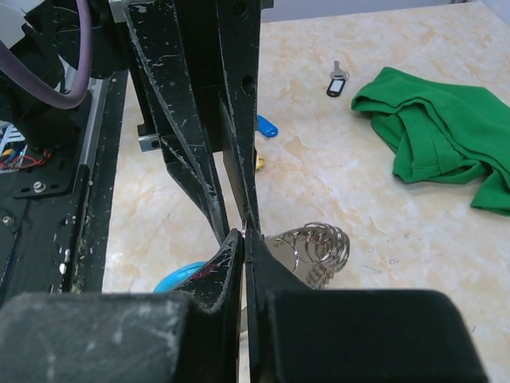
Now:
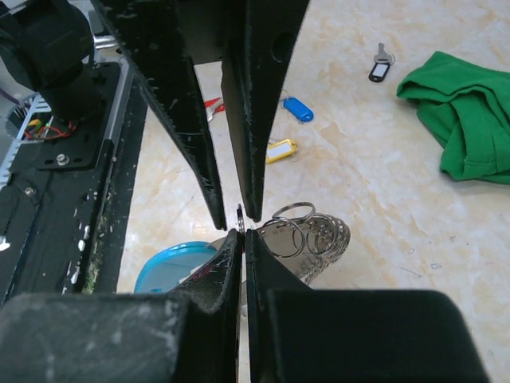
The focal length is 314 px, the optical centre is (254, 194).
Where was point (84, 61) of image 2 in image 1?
[56, 90]
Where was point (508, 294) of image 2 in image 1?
[455, 281]
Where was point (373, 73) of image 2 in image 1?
[330, 89]
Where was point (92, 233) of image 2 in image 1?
[72, 256]
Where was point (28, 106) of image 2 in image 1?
[1, 136]
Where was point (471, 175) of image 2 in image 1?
[419, 178]
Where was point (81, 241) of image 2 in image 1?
[62, 264]
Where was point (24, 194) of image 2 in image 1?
[2, 223]
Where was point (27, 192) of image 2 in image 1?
[5, 221]
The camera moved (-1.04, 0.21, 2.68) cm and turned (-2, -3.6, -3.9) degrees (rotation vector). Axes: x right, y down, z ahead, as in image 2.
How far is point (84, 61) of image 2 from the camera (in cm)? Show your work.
In image 1: (56, 90)
Lens distortion: small
Without the rotation = (56, 90) rotated by (2, 3.6, 3.9) degrees = (88, 69)
Shift in y = 69 - 61 = 8 px, too small to triangulate
Depth ≈ 46.2 cm
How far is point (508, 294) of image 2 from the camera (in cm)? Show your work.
In image 1: (455, 281)
Lens distortion: small
Without the rotation = (455, 281) rotated by (2, 3.6, 3.9) degrees = (475, 287)
Shift in x = 475 - 508 = -33 px
Pixels from centre = 475 - 254 = 221 px
Depth = (focal length * move right - pixels from centre * move ahead) / shift = (314 * (-1.04) - 221 * 2.68) / (-33) = (-326.56 - 592.28) / (-33) = -918.84 / (-33) = 27.8 cm
